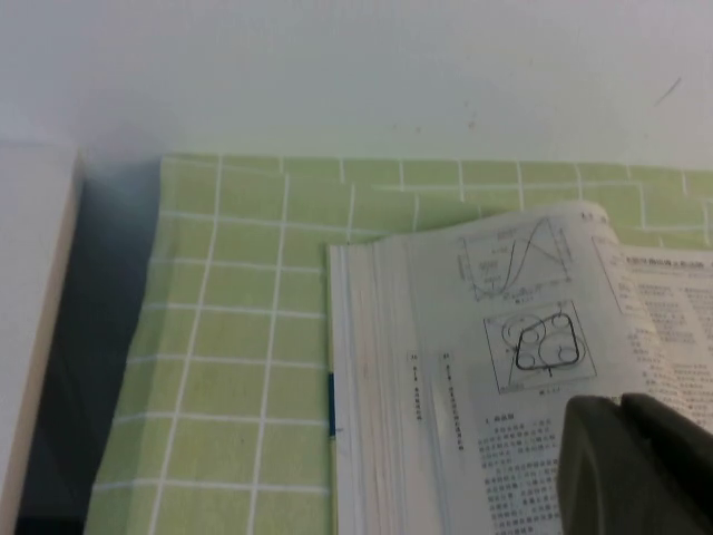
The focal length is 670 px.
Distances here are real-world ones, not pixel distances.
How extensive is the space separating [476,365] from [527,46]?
255 millimetres

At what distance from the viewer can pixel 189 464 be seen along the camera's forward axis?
0.379m

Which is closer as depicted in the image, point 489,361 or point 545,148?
point 489,361

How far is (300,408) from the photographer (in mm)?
412

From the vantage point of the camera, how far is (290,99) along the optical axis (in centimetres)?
53.3

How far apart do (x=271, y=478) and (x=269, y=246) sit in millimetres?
186

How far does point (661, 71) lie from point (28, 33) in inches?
18.76

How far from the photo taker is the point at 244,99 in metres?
0.529

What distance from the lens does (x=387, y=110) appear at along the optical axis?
549 mm

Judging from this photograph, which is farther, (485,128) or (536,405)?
(485,128)

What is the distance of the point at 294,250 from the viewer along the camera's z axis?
505 mm

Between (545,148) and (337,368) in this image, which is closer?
(337,368)

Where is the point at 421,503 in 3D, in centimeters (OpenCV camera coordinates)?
(3.7, 12.3, 36.6)

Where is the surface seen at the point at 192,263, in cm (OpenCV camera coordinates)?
(-11.5, -0.9, 48.5)

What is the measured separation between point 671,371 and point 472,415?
0.131 metres

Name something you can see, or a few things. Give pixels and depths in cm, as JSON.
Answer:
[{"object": "pale board", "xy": [35, 336], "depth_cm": 42.5}]

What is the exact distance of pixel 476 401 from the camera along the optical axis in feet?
1.311

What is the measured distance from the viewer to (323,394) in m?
0.421
